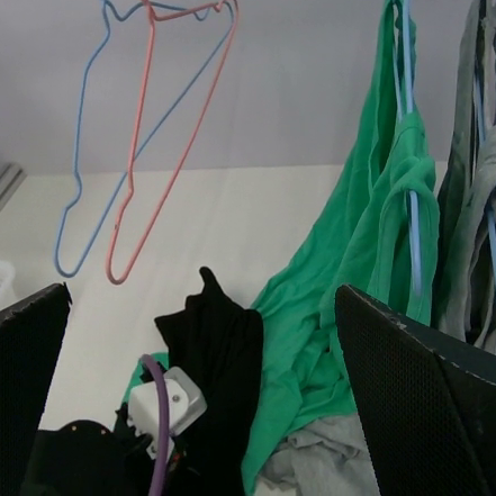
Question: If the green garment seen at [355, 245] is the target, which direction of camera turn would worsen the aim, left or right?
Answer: left

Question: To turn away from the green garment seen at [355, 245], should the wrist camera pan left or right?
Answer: left

